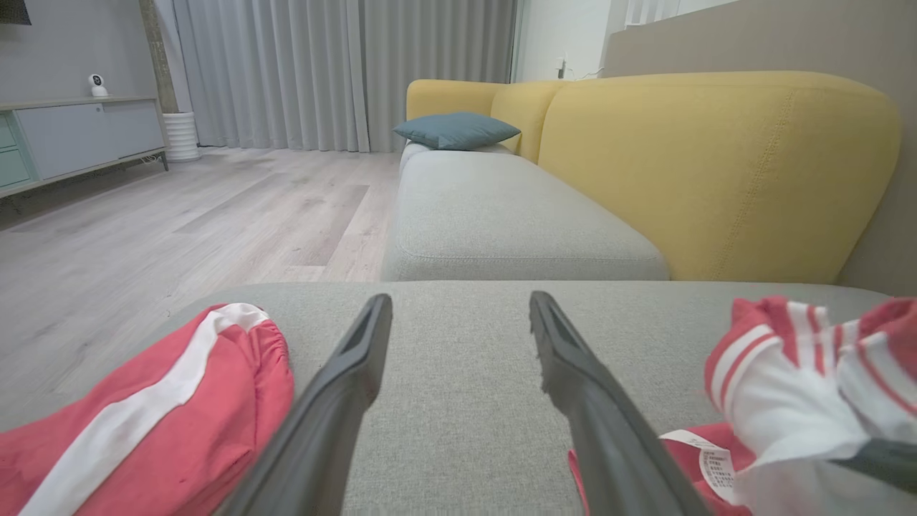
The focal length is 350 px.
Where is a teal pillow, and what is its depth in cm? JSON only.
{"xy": [456, 131], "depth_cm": 162.7}
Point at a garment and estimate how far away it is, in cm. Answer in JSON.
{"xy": [147, 448], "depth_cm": 18.3}
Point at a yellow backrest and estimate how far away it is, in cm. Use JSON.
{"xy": [736, 160], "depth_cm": 59.1}
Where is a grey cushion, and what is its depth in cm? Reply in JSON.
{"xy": [491, 221], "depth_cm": 71.9}
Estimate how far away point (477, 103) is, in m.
2.654
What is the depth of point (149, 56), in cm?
247.1
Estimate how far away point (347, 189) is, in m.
2.238
